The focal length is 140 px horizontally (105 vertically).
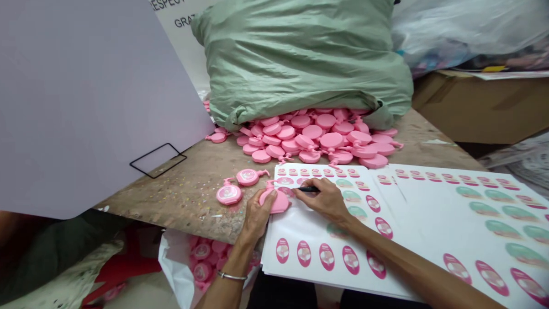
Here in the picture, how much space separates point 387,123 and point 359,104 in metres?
0.15

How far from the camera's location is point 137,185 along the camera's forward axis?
0.43m

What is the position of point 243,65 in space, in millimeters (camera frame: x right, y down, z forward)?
(-111, -418, 496)

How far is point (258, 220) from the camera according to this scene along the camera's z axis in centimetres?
26.7

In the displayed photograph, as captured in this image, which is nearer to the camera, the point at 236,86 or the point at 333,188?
the point at 333,188

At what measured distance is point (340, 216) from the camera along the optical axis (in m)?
0.28

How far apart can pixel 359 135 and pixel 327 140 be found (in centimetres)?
9.4

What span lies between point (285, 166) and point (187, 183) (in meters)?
0.32

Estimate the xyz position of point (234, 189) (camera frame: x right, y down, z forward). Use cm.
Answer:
(-11.1, 12.9, 37.7)

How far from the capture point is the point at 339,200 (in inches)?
11.67

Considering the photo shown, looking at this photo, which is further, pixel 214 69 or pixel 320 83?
pixel 214 69

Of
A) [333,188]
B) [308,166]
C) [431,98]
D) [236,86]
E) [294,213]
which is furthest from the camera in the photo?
[431,98]

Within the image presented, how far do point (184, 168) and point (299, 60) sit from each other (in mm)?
619

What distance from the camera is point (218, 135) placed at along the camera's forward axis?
0.60m

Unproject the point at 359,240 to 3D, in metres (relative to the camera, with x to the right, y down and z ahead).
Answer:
(0.150, 0.205, 0.272)

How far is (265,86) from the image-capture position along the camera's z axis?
48.6 cm

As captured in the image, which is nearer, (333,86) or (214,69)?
(333,86)

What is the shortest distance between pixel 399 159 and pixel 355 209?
0.29 m

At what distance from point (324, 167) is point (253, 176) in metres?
0.22

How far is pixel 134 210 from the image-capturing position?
14.28 inches

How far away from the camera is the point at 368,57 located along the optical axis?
469mm

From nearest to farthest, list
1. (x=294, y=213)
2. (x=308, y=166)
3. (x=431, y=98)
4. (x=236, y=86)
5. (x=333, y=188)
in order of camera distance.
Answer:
(x=333, y=188)
(x=294, y=213)
(x=308, y=166)
(x=236, y=86)
(x=431, y=98)

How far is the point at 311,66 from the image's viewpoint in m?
0.47
